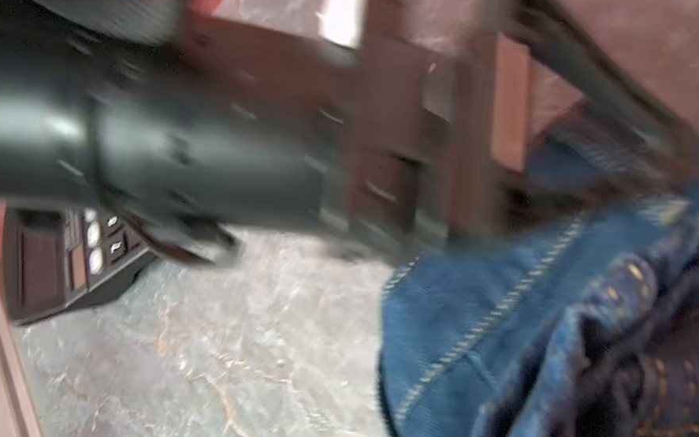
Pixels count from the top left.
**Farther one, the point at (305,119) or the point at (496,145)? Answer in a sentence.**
The farther one is the point at (305,119).

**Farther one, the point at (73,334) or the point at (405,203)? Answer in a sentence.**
The farther one is the point at (73,334).

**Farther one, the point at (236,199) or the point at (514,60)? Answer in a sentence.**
The farther one is the point at (236,199).

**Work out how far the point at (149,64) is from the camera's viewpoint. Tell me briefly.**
Roughly 142 mm.

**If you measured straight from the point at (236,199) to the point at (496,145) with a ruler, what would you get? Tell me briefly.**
About 67 mm.

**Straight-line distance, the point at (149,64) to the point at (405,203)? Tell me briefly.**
roughly 68 mm

